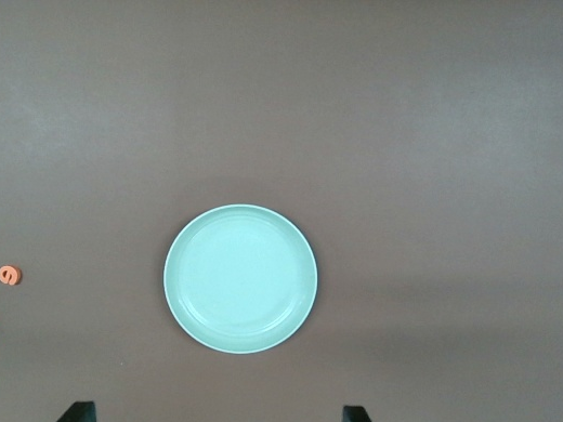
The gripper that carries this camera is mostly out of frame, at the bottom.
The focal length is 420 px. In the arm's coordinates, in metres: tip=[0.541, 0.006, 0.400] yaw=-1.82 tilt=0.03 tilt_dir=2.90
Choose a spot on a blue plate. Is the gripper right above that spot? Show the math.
Blue plate: at (239, 271)
Going straight down, the gripper lands at: (239, 261)
Gap right in the picture ≈ -0.001 m
Gap up in the picture ≈ -0.014 m
Picture right, in the arm's axes = (cos(yaw), sin(yaw)) = (cos(-1.82), sin(-1.82)) = (-0.247, -0.969)
Picture up, in the arm's axes = (-sin(yaw), cos(yaw)) = (0.969, -0.247)
Move = gap right × picture right + gap up × picture up = -0.001 × (-0.247, -0.969) + (-0.014) × (0.969, -0.247) = (-0.013, 0.004) m
Target = tip + move = (0.541, 0.006) + (-0.013, 0.004) = (0.528, 0.010) m
Length of the move = √((-0.013)² + 0.004²) = 0.014 m
Lined up (within 0.02 m)? 0.014 < 0.02, so yes
